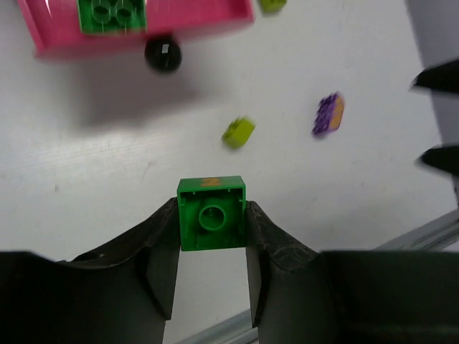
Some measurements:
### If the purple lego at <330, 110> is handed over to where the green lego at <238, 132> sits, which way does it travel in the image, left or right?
left

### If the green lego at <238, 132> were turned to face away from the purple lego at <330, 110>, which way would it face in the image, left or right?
left

